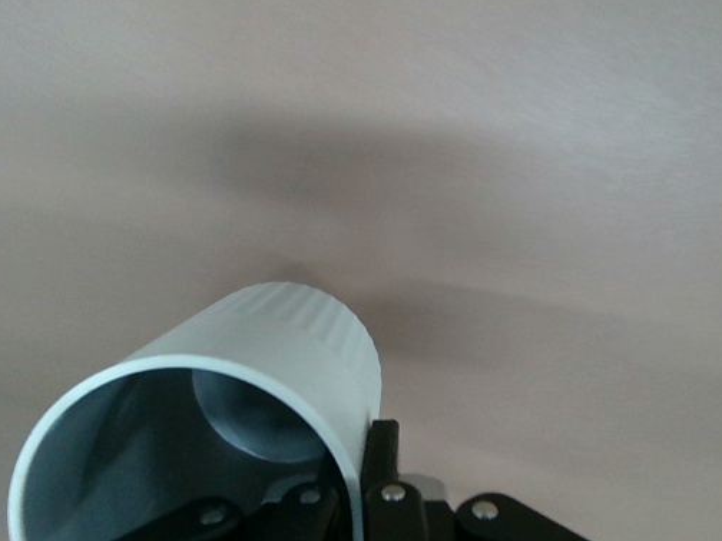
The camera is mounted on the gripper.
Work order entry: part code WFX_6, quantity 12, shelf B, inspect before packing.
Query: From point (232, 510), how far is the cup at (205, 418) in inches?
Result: 3.5 inches
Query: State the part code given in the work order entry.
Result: WFX_6
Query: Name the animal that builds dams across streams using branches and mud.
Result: The beaver
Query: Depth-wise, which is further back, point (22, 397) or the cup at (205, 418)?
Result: point (22, 397)
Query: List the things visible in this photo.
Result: White hollow cylinder, black gripper fingers, plain pale surface
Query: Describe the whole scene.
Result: A white, hollow, cup-like cylinder with ridges around its far end sits at the lower left, its open end facing the camera. Black gripper parts with metal screws reach in at the bottom, with one part inside the opening and another beside the outer wall. The background is a plain pinkish-beige surface with soft shadows.
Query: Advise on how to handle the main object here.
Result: Keep one finger inside the opening and the other outside, and grip the wall gently so it doesn't slip or bend.
